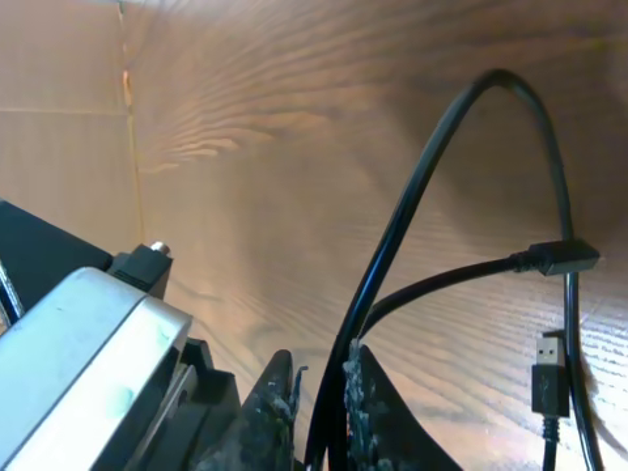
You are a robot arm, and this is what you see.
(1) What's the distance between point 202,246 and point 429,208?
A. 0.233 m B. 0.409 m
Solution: B. 0.409 m
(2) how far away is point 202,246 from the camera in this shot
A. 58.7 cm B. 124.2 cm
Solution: A. 58.7 cm
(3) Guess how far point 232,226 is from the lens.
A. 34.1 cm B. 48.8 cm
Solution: B. 48.8 cm
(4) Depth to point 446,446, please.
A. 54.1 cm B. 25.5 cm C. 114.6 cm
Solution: B. 25.5 cm
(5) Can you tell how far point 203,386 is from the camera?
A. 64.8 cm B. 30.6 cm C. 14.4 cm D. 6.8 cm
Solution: C. 14.4 cm
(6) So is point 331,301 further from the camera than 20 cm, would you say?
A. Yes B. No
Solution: A. Yes
